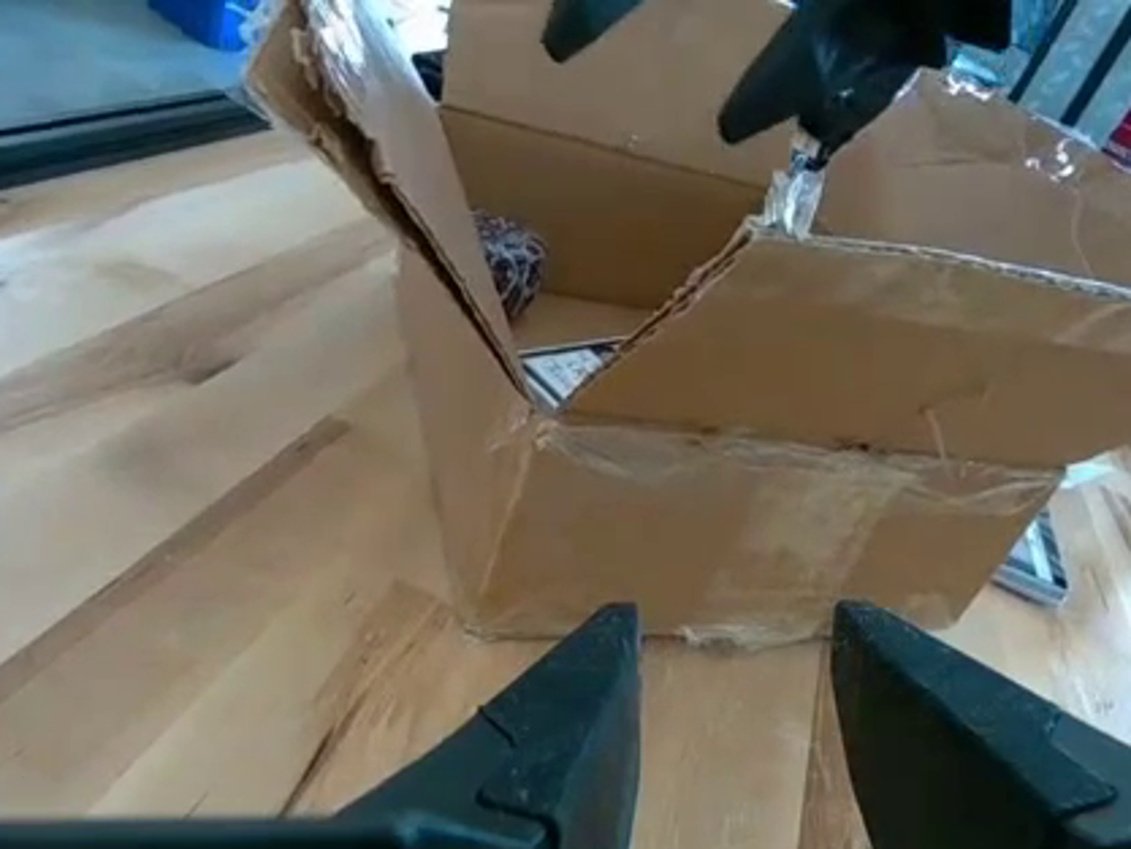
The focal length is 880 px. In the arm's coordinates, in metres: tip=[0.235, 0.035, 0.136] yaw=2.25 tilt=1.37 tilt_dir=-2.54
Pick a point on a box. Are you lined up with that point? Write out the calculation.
Box: pixel (861, 381)
Going straight down, the gripper lands: below the image
Gap right in the image ≈ 0.045 m
Gap up in the image ≈ 0.129 m
Image right, in the arm's axes = (cos(yaw), sin(yaw)) = (cos(2.25), sin(2.25)) = (-0.628, 0.778)
Image up, in the arm's axes = (-sin(yaw), cos(yaw)) = (-0.778, -0.628)
Move = gap right × image right + gap up × image up = 0.045 × (-0.628, 0.778) + 0.129 × (-0.778, -0.628) = (-0.129, -0.046) m
New position = tip + move = (0.235, 0.035) + (-0.129, -0.046) = (0.106, -0.011) m
Length of the move = √((-0.129)² + (-0.046)²) = 0.137 m
Lined up (within 0.02 m)? 0.137 ≥ 0.02, so no
